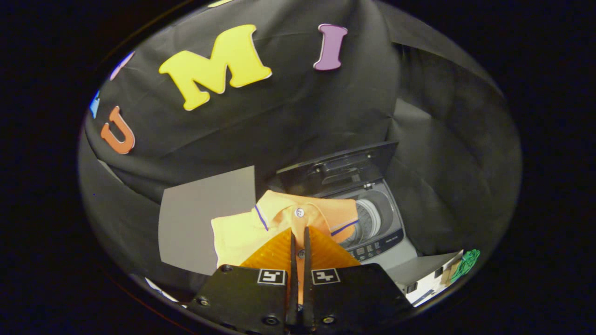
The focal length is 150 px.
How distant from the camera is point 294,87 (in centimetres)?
50.3

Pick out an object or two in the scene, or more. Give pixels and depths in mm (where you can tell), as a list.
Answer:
- square black-and-white marker [271, 276]: 55 mm
- top-loading washing machine [379, 233]: 454 mm
- orange polo shirt [279, 223]

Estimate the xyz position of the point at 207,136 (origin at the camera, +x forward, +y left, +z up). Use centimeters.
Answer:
(55.0, 41.8, 17.0)

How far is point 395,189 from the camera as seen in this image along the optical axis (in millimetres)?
886

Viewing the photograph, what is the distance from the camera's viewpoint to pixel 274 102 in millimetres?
538

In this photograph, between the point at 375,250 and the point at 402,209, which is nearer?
the point at 375,250

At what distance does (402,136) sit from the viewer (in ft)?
2.226

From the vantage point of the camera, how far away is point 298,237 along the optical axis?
11.9 cm

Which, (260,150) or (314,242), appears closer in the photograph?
(314,242)

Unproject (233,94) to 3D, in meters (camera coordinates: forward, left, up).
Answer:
(0.438, 0.251, 0.316)

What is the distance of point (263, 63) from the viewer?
1.197 feet

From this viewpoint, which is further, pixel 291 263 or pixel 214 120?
pixel 214 120

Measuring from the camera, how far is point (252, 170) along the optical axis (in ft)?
1.204

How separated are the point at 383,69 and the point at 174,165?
4.000 ft

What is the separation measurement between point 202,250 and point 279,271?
28.2cm

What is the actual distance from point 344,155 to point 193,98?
56.5 centimetres

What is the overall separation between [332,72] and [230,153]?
636 mm

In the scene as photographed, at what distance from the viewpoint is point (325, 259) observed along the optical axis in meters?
0.082
